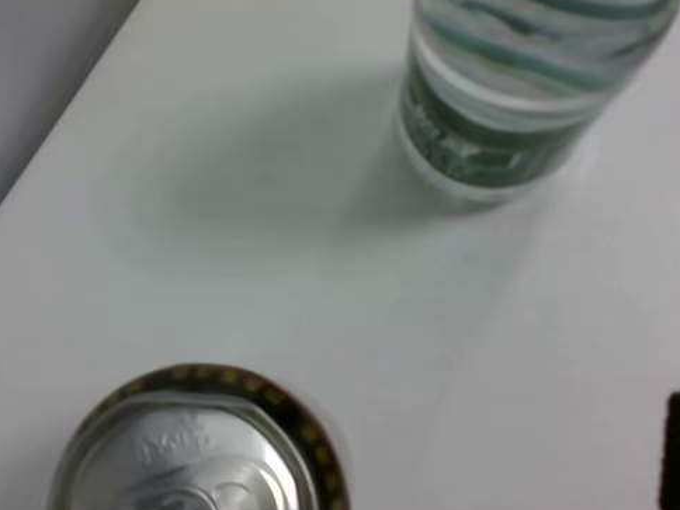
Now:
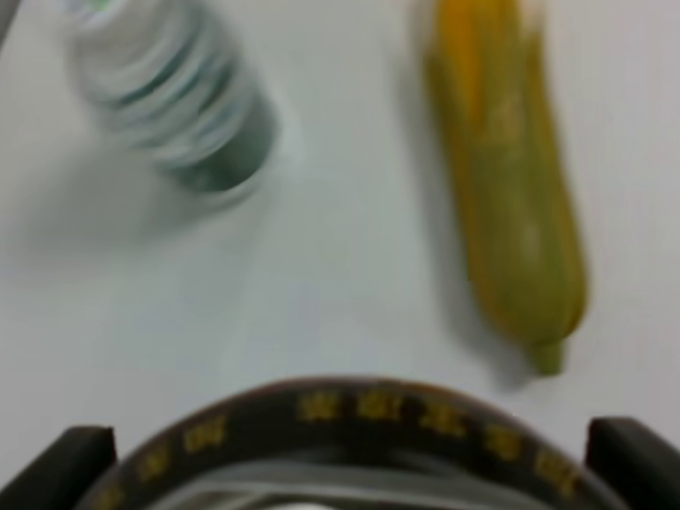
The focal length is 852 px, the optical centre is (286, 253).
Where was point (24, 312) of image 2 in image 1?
[179, 286]
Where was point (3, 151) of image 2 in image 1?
[190, 67]
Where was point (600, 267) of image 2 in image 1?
out of view
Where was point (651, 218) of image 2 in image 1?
out of view
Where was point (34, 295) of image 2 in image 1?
[197, 267]
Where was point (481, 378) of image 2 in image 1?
out of view
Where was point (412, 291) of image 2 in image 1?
out of view
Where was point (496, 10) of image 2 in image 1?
out of view
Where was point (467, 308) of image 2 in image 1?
out of view
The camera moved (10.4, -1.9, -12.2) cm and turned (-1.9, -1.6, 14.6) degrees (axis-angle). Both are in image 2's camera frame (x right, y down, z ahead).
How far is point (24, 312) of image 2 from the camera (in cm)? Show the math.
Match in image 1: (179, 286)
Lens distortion: small
With the camera's turn undone = (179, 286) rotated by (1.9, 1.6, -14.6) degrees = (211, 281)
Disparity in x = 211 - 24 = 187 px
Pixels from centre = 211 - 286 = -75 px
Depth = (focal length * move right - pixels from centre * move ahead) / disparity = (852 * 10.4 - (-75) * (-12.2)) / 187 = (8860.8 - 915) / 187 = 7945.8 / 187 = 42.5 cm
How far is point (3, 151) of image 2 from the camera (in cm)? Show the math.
Match in image 1: (190, 67)
Lens distortion: small
With the camera's turn undone = (190, 67) rotated by (1.9, 1.6, -14.6) degrees = (166, 66)
Disparity in x = 166 - 3 = 163 px
Pixels from centre = 166 - 286 = -120 px
Depth = (focal length * move right - pixels from centre * move ahead) / disparity = (852 * 10.4 - (-120) * (-12.2)) / 163 = (8860.8 - 1464) / 163 = 7396.8 / 163 = 45.4 cm
